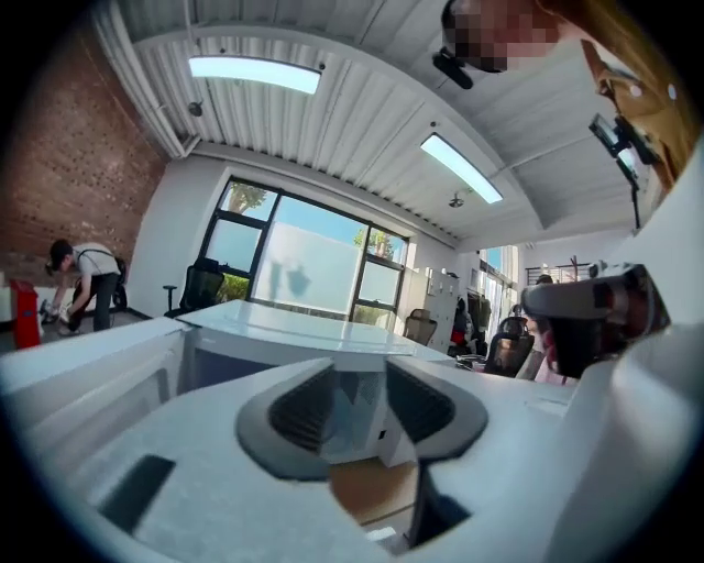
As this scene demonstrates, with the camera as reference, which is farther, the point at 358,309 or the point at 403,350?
the point at 358,309

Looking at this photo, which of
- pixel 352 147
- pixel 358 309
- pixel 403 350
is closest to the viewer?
pixel 403 350

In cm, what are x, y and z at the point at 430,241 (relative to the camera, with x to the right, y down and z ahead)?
(157.0, -81.3, 315.3)

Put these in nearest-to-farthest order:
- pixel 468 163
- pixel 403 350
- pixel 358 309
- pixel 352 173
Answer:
pixel 403 350 → pixel 468 163 → pixel 352 173 → pixel 358 309

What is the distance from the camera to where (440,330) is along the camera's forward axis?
2786 mm

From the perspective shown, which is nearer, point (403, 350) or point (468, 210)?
point (403, 350)

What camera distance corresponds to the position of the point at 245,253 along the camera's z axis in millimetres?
2261

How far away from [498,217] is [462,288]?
176.9 cm

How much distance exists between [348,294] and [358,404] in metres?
2.547

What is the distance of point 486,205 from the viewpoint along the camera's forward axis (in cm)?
207.0

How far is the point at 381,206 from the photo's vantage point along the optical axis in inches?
106.07

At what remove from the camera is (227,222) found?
84.54 inches

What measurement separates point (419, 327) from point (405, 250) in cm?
165.4

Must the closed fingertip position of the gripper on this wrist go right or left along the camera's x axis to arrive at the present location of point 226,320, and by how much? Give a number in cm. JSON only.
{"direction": "left", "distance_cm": 19.8}

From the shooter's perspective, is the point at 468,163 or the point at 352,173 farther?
the point at 352,173

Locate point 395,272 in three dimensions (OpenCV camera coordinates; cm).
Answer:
(81.8, -17.6, 317.0)

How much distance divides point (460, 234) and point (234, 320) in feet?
13.268

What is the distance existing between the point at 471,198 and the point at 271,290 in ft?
11.166

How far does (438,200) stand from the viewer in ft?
7.825

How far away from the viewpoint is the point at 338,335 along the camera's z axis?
301 mm

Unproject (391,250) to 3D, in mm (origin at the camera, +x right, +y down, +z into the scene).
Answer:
(733, -606, 3159)

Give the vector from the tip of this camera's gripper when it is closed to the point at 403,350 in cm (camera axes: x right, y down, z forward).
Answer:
(8.6, 7.7, 18.3)

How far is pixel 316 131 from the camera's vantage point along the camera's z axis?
5.139 feet

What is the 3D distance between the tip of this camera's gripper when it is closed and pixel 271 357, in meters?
0.143

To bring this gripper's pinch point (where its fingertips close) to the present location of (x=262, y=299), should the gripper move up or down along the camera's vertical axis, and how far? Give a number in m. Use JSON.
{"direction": "down", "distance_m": 0.232}

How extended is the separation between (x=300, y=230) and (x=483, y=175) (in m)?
2.585

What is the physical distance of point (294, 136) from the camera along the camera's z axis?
5.479 ft
